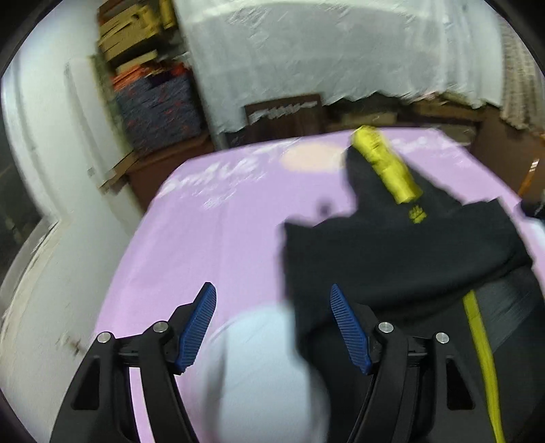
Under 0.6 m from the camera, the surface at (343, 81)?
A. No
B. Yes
A. No
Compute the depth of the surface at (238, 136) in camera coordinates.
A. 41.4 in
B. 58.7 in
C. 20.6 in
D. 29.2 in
A. 41.4 in
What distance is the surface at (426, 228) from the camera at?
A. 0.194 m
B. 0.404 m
A. 0.194 m
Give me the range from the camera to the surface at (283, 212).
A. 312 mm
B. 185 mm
A. 312 mm
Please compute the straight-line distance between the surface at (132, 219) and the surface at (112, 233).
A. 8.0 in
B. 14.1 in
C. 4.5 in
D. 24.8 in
A. 8.0 in
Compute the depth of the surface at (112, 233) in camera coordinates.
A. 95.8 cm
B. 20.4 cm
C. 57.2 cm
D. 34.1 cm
A. 95.8 cm
